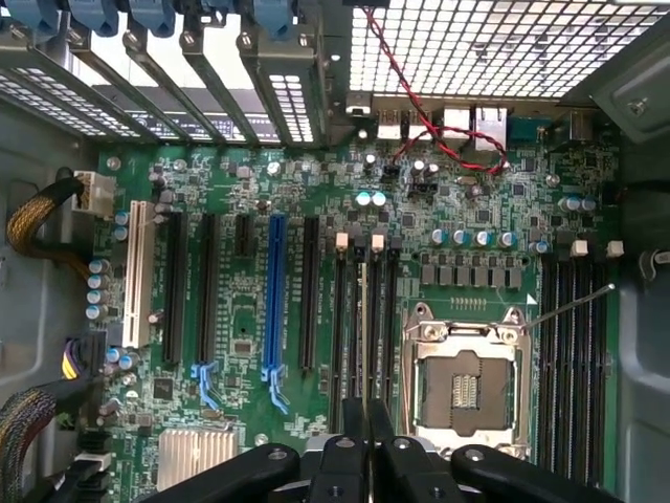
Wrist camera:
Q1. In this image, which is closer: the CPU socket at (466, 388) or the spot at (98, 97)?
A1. The spot at (98, 97).

